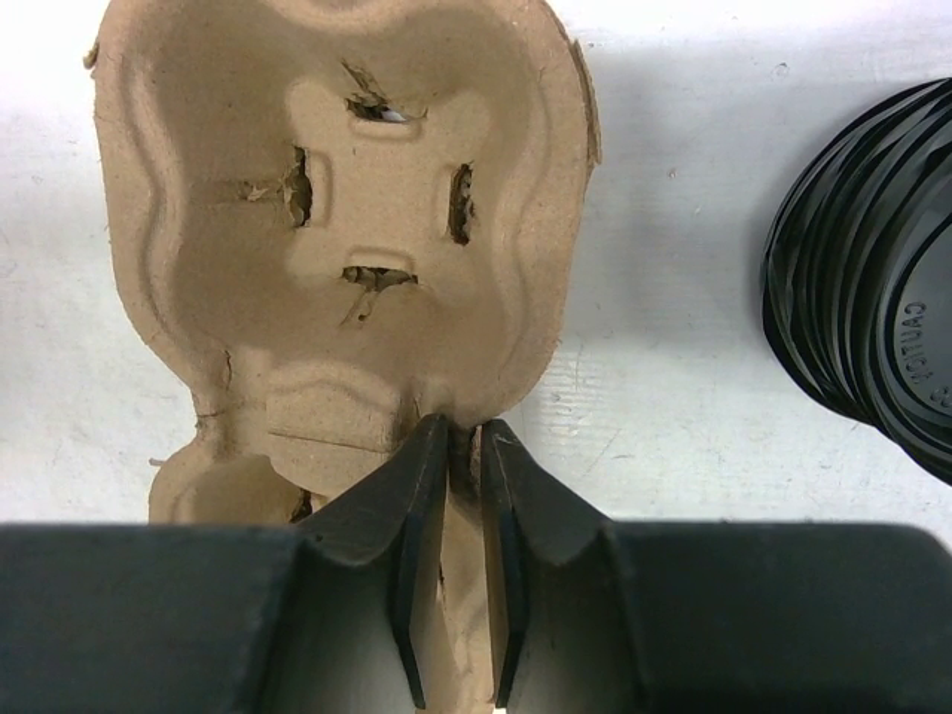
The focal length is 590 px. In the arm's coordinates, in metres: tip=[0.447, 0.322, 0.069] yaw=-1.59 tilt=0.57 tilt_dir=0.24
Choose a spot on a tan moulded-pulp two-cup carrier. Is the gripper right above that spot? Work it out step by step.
Tan moulded-pulp two-cup carrier: pixel (345, 179)
Going straight down, the gripper lands at: (461, 428)
Gap right in the picture ≈ -0.038 m
Gap up in the picture ≈ 0.059 m
Picture right, in the arm's axes = (cos(yaw), sin(yaw)) = (cos(-1.59), sin(-1.59)) = (-0.019, -1.000)
Picture up, in the arm's axes = (-sin(yaw), cos(yaw)) = (1.000, -0.019)
Move = gap right × picture right + gap up × picture up = -0.038 × (-0.019, -1.000) + 0.059 × (1.000, -0.019) = (0.060, 0.037) m
Goal = tip + move = (0.447, 0.322) + (0.060, 0.037) = (0.507, 0.359) m
Length of the move = √(0.060² + 0.037²) = 0.070 m
Lined up (within 0.02 m)? 0.070 ≥ 0.02, so no
